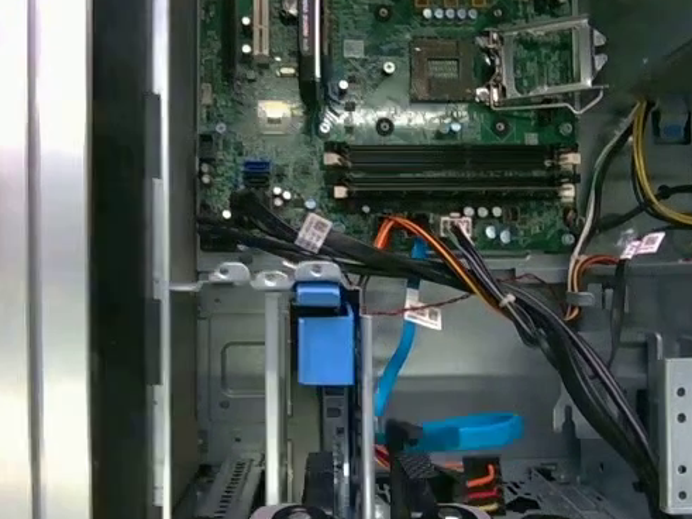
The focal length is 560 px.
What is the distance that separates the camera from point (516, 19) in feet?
1.211

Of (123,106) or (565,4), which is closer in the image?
(123,106)

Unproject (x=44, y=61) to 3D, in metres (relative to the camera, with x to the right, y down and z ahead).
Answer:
(-0.206, -0.135, 0.374)

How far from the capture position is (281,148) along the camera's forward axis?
0.360 m

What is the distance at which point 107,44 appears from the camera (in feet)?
0.657

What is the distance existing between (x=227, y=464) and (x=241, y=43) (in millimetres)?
269

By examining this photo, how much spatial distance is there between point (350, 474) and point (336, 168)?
0.617ft

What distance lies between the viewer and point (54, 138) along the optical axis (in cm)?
37.3

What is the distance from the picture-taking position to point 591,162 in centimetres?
37.7

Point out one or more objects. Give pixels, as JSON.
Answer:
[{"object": "blue wire", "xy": [453, 429]}]

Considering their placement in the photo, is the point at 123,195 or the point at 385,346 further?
the point at 385,346

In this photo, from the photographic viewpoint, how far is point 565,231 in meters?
0.368

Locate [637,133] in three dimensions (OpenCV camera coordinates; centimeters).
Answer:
(18.1, -7.8, 35.2)

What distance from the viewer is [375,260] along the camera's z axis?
29.7 cm

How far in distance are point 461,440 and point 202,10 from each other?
1.024 feet

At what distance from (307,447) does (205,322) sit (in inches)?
6.69

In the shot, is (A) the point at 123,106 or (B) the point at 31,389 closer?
(A) the point at 123,106

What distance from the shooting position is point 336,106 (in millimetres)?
363
